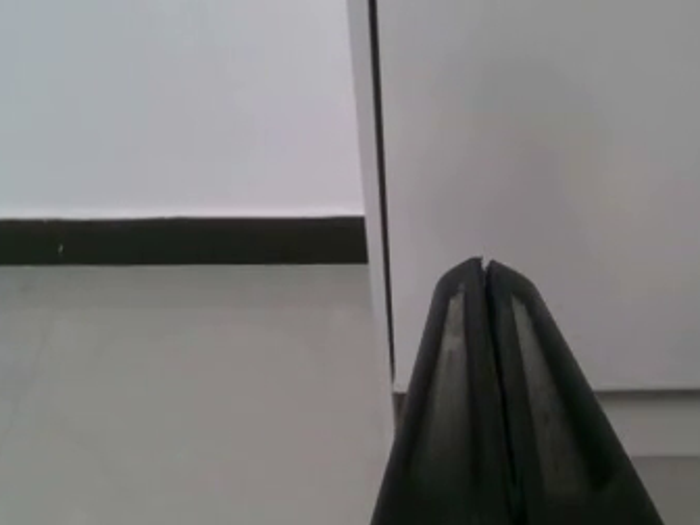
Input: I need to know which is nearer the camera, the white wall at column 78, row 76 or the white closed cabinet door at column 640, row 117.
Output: The white closed cabinet door
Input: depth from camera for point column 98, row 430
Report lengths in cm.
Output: About 60 centimeters
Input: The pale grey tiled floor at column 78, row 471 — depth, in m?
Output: About 0.57 meters
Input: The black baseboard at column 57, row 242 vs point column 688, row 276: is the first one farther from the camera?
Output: Yep
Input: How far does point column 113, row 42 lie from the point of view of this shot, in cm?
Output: About 55 centimeters
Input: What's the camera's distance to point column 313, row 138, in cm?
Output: About 60 centimeters
